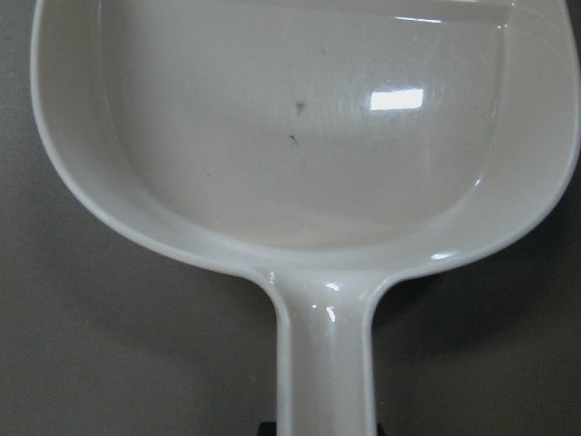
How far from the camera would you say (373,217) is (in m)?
0.206

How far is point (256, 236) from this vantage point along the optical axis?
0.199 m

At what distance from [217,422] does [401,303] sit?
0.329 ft

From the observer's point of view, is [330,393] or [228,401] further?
[228,401]

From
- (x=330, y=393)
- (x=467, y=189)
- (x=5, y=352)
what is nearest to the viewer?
(x=330, y=393)

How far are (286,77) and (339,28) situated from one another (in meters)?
0.039

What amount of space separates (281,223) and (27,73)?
141mm

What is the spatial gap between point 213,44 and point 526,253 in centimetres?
18.8

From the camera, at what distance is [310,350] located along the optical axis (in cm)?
13.1

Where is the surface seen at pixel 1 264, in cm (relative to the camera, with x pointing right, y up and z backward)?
(-13.0, -2.0, -18.9)

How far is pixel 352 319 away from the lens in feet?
0.453

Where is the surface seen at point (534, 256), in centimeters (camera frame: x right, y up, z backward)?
(12.2, -1.8, -21.2)

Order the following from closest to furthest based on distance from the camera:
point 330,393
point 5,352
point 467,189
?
point 330,393 → point 5,352 → point 467,189

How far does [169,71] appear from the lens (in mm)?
206

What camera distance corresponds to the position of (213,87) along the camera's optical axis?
0.680ft

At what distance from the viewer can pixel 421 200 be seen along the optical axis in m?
0.209

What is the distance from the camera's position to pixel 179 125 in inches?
8.00

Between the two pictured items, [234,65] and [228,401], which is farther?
[234,65]

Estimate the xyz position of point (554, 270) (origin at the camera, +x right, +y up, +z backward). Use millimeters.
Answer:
(132, -25, -212)

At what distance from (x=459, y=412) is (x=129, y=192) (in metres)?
0.184

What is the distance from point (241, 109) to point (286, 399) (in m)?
0.137

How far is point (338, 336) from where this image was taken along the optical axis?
0.134 meters
